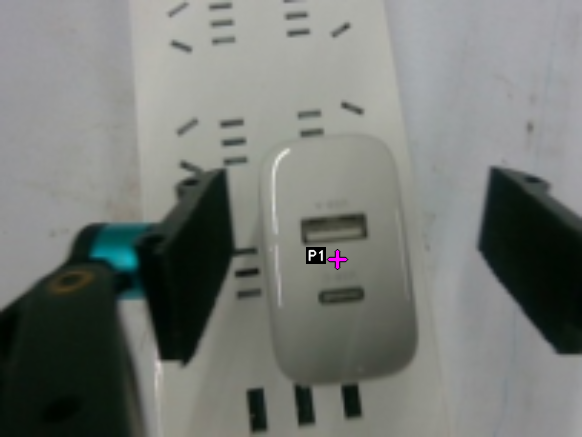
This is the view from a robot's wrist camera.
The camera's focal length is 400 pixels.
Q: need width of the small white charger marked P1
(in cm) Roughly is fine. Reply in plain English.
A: The physical width of the small white charger marked P1 comes out to 3 centimeters.
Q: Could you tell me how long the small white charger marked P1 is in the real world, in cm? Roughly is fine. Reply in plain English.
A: In real life, the small white charger marked P1 is about 5 centimeters long.
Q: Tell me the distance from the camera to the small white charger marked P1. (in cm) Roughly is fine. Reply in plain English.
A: The z-distance from the camera to the small white charger marked P1 is 7 centimeters.
